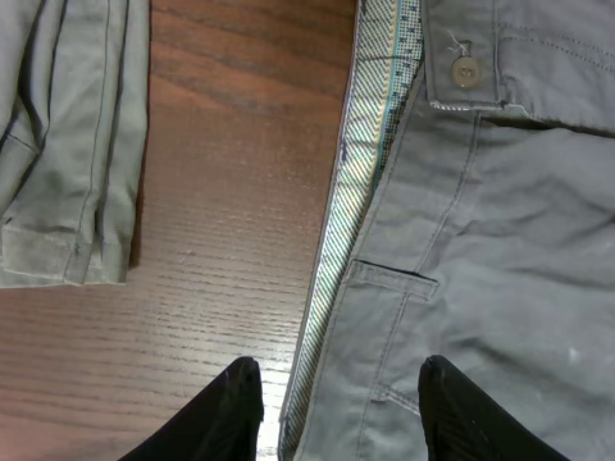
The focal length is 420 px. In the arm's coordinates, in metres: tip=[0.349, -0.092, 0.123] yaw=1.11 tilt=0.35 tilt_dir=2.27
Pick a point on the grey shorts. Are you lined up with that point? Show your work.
Grey shorts: pixel (37, 62)
Spot straight below the gripper: (305, 260)
Offset right in the picture ≈ -0.118 m
Offset up in the picture ≈ 0.094 m
Picture right, in the arm's axes = (cos(yaw), sin(yaw)) = (cos(1.11), sin(1.11)) = (0.445, 0.896)
Picture up, in the arm's axes = (-sin(yaw), cos(yaw)) = (-0.896, 0.445)
Move = offset right · picture right + offset up · picture up = -0.118 · (0.445, 0.896) + 0.094 · (-0.896, 0.445) = (-0.137, -0.064) m
Target = tip + move = (0.349, -0.092) + (-0.137, -0.064) = (0.212, -0.156) m
Distance to move = √((-0.137)² + (-0.064)²) = 0.151 m
Lined up (within 0.02 m)? 0.151 ≥ 0.02, so no
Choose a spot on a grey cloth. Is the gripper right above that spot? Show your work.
Grey cloth: pixel (550, 263)
Spot straight below the gripper: (305, 260)
Offset right in the picture ≈ 0.134 m
Offset up in the picture ≈ -0.002 m
Picture right, in the arm's axes = (cos(yaw), sin(yaw)) = (cos(1.11), sin(1.11)) = (0.445, 0.896)
Picture up, in the arm's axes = (-sin(yaw), cos(yaw)) = (-0.896, 0.445)
Move = offset right · picture right + offset up · picture up = 0.134 · (0.445, 0.896) + (-0.002) · (-0.896, 0.445) = (0.061, 0.119) m
Target = tip + move = (0.349, -0.092) + (0.061, 0.119) = (0.410, 0.027) m
Distance to move = √(0.061² + 0.119²) = 0.134 m
Lined up (within 0.02 m)? 0.134 ≥ 0.02, so no
